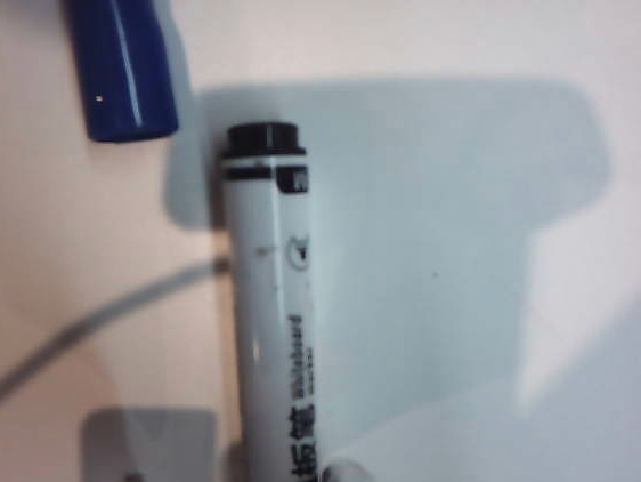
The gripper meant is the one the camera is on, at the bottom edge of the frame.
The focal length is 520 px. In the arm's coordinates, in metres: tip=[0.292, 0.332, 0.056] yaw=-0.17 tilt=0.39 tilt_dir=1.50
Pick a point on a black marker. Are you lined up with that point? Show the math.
Black marker: at (270, 287)
Where the gripper would land: (238, 458)
Gap right in the picture ≈ 0.006 m
Gap up in the picture ≈ 0.035 m
Picture right, in the arm's axes = (cos(yaw), sin(yaw)) = (cos(-0.17), sin(-0.17)) = (0.986, -0.169)
Picture up, in the arm's axes = (-sin(yaw), cos(yaw)) = (0.169, 0.986)
Move = gap right × picture right + gap up × picture up = 0.006 × (0.986, -0.169) + 0.035 × (0.169, 0.986) = (0.012, 0.033) m
Goal = tip + move = (0.292, 0.332) + (0.012, 0.033) = (0.304, 0.365) m
Distance to move = √(0.012² + 0.033²) = 0.035 m
Lined up (within 0.02 m)? 0.035 ≥ 0.02, so no
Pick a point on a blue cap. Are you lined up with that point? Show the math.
Blue cap: at (122, 69)
Where the gripper would land: (238, 458)
Gap right in the picture ≈ -0.019 m
Gap up in the picture ≈ 0.072 m
Picture right, in the arm's axes = (cos(yaw), sin(yaw)) = (cos(-0.17), sin(-0.17)) = (0.986, -0.169)
Picture up, in the arm's axes = (-sin(yaw), cos(yaw)) = (0.169, 0.986)
Move = gap right × picture right + gap up × picture up = -0.019 × (0.986, -0.169) + 0.072 × (0.169, 0.986) = (-0.007, 0.074) m
Goal = tip + move = (0.292, 0.332) + (-0.007, 0.074) = (0.285, 0.406) m
Distance to move = √((-0.007)² + 0.074²) = 0.074 m
Lined up (within 0.02 m)? 0.074 ≥ 0.02, so no
